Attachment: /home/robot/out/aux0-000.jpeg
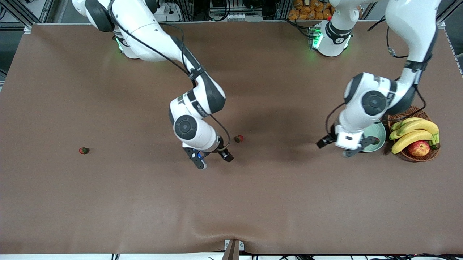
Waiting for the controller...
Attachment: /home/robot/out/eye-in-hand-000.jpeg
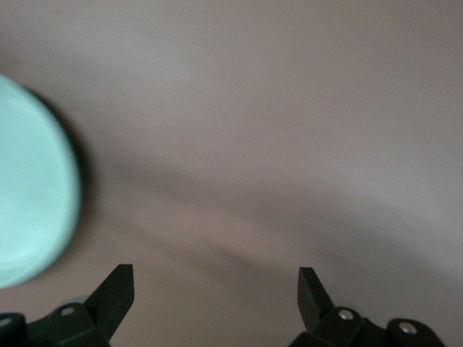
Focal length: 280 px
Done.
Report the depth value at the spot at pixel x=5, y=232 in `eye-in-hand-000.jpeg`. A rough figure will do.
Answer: 0.27 m
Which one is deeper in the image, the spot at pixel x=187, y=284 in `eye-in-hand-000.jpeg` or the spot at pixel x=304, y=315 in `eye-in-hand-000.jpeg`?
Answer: the spot at pixel x=187, y=284 in `eye-in-hand-000.jpeg`
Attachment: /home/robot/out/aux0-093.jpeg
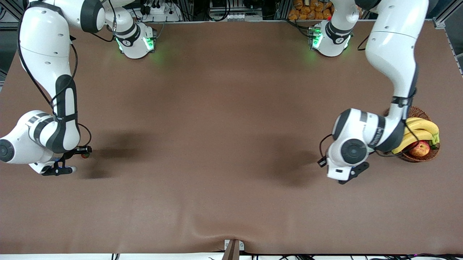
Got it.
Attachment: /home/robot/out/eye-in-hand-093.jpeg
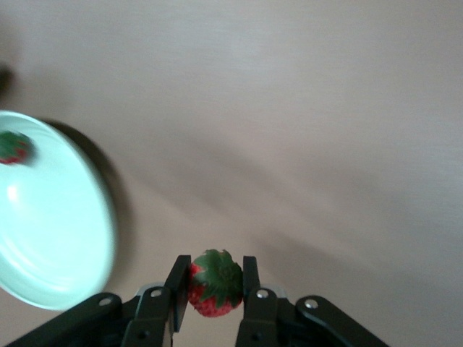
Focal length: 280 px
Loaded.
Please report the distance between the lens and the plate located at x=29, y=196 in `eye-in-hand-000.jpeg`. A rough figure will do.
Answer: 0.26 m
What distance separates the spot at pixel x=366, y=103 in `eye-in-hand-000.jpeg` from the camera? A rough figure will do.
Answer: 0.25 m
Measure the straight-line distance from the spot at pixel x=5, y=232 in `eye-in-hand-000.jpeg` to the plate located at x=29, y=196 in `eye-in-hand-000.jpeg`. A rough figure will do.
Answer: 0.04 m
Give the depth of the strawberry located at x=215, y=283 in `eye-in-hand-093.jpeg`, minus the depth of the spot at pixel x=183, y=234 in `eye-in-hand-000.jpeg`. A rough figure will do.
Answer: -0.14 m
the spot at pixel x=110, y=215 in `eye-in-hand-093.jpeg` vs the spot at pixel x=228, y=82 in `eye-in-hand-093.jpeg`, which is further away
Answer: the spot at pixel x=110, y=215 in `eye-in-hand-093.jpeg`
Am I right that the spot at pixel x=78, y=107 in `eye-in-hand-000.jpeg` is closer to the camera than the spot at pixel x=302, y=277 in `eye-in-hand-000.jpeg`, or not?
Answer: nope
